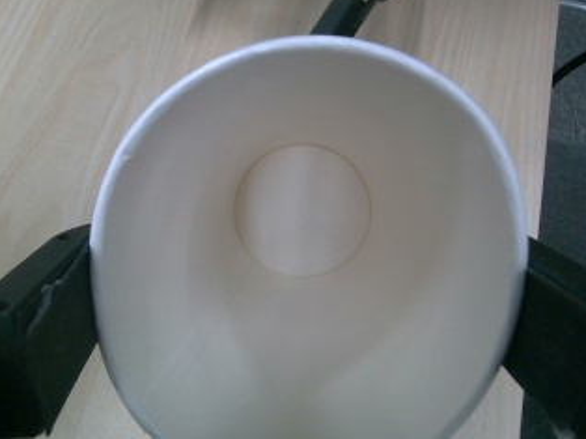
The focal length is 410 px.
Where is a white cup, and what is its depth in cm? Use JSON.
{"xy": [305, 243], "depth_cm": 14.4}
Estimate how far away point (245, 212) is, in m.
0.142
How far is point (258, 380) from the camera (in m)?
0.097
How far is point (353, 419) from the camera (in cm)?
8.7
